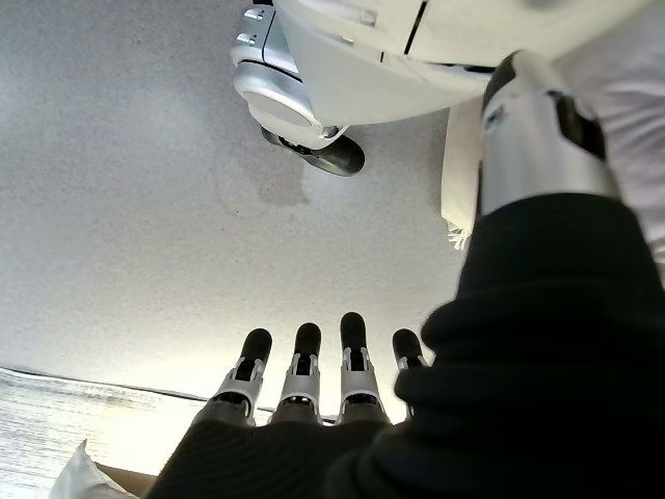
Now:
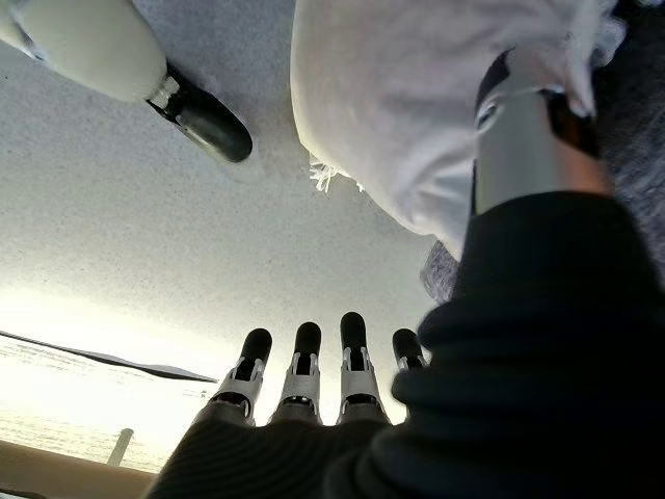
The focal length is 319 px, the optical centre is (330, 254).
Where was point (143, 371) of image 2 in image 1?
hidden
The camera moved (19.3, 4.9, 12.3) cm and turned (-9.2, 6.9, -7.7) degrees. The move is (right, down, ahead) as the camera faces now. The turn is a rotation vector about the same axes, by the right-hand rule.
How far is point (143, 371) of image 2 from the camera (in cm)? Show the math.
In image 1: hidden, so can't triangulate
Depth ~ 55.3 cm
